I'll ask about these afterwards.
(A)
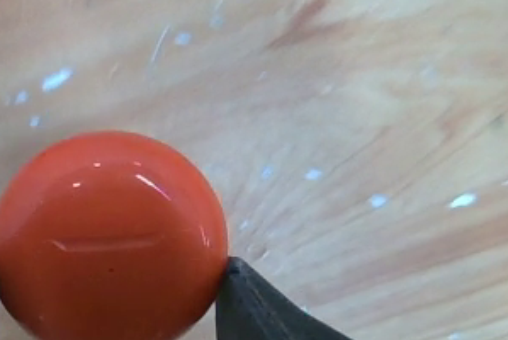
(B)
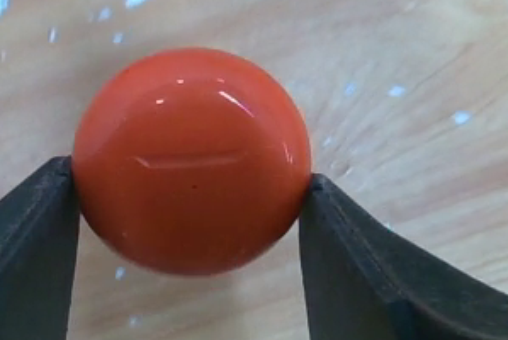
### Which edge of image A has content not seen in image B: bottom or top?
top

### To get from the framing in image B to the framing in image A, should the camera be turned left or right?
right

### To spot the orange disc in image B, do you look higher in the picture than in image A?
yes

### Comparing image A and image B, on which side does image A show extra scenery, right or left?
right

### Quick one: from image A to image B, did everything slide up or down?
up

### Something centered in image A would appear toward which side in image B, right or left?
right

